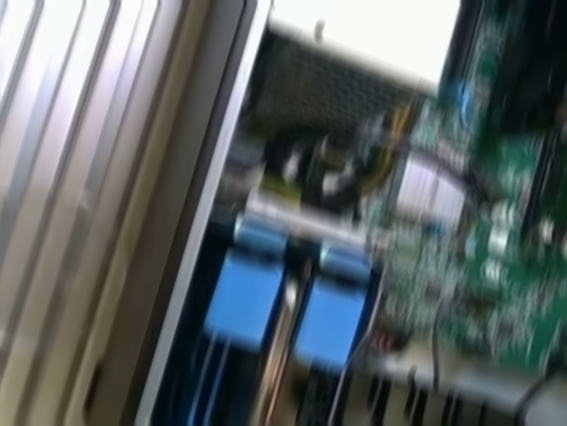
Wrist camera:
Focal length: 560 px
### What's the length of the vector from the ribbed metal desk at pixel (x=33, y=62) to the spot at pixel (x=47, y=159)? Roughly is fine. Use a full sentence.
The Euclidean distance from the ribbed metal desk at pixel (x=33, y=62) to the spot at pixel (x=47, y=159) measures 2 in.

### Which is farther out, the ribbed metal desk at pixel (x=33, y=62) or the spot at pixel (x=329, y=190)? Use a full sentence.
From the camera's viewpoint, the farther of the ribbed metal desk at pixel (x=33, y=62) and the spot at pixel (x=329, y=190) is the ribbed metal desk at pixel (x=33, y=62).

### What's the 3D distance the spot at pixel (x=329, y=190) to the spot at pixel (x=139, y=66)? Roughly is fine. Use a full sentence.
The estimated distance from the spot at pixel (x=139, y=66) to the spot at pixel (x=329, y=190) is 6 in.

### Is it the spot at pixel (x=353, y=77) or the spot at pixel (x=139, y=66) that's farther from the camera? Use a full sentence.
Out of the spot at pixel (x=353, y=77) and the spot at pixel (x=139, y=66), the one further from the camera is the spot at pixel (x=139, y=66).

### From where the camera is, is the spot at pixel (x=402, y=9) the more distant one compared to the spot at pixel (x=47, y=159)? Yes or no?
no

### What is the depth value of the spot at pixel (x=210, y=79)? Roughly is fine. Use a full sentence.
Relative to the camera, the spot at pixel (x=210, y=79) sits at a depth of 8 in.

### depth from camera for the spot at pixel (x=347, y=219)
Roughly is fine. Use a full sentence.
In this image, the depth of the spot at pixel (x=347, y=219) is roughly 11 in.

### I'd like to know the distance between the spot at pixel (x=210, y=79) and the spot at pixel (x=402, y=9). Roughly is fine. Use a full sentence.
distance from the spot at pixel (x=210, y=79) to the spot at pixel (x=402, y=9) is roughly 3 in

